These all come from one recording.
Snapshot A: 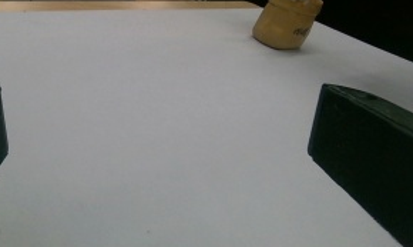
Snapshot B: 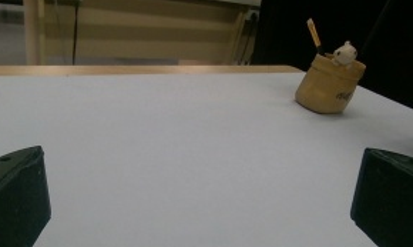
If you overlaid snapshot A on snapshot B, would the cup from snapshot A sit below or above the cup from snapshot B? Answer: above
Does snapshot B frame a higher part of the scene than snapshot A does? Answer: yes
